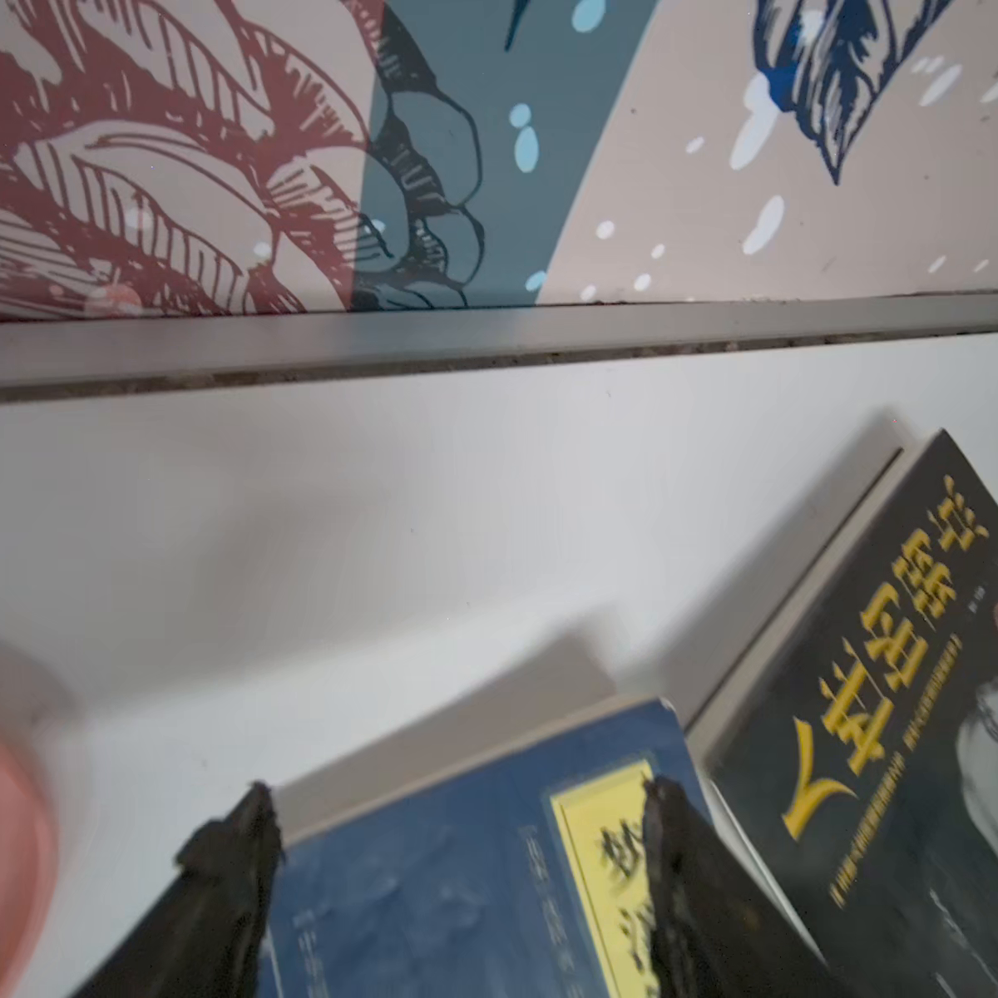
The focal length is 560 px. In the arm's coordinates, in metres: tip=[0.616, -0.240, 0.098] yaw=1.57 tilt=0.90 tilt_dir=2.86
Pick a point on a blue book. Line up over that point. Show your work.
Blue book: pixel (476, 888)
Going straight down, the gripper lands at: (370, 775)
Gap right in the picture ~ 0.026 m
Gap up in the picture ~ -0.025 m
Picture right, in the arm's axes = (cos(yaw), sin(yaw)) = (cos(1.57), sin(1.57)) = (0.001, 1.000)
Picture up, in the arm's axes = (-sin(yaw), cos(yaw)) = (-1.000, 0.001)
Move = gap right * picture right + gap up * picture up = 0.026 * (0.001, 1.000) + (-0.025) * (-1.000, 0.001) = (0.025, 0.026) m
Target = tip + move = (0.616, -0.240) + (0.025, 0.026) = (0.641, -0.214) m
Distance to move = sqrt(0.025**2 + 0.026**2) = 0.036 m
Lined up before the move (within 0.02 m)? 0.036 >= 0.02, so no
